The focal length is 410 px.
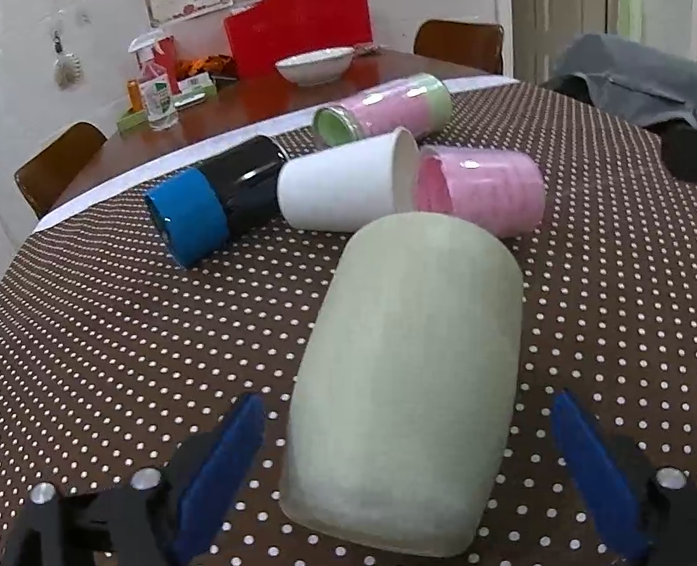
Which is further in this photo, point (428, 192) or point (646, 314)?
point (428, 192)

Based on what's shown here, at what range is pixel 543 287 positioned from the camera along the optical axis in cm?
21.5

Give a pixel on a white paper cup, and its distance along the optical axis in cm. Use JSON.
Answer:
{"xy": [343, 191], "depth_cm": 24.9}

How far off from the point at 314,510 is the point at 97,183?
67.1 cm

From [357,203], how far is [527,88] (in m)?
0.468

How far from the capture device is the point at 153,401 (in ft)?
0.670

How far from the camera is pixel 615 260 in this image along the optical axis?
21.8 centimetres

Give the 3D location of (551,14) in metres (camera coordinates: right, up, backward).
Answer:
(1.099, 1.562, -1.729)

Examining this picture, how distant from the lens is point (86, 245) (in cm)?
38.5

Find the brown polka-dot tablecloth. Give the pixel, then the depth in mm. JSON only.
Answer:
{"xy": [106, 339], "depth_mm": 254}

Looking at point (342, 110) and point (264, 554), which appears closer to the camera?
point (264, 554)

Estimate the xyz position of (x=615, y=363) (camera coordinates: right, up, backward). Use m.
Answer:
(0.129, -0.040, -0.164)

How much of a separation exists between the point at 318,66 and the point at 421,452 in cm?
78.5

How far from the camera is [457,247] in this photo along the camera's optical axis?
132 millimetres

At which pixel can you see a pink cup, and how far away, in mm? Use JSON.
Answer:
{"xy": [482, 195], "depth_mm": 218}

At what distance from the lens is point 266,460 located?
16.7cm

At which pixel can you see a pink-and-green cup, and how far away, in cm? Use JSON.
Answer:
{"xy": [383, 112], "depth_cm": 34.3}

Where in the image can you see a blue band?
[212,206]

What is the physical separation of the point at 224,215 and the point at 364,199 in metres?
0.108

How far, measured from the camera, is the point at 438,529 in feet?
0.298

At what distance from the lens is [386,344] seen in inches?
4.48

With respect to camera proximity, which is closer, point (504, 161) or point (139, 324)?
point (504, 161)

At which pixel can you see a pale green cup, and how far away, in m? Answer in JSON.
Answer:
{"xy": [403, 372], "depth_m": 0.108}
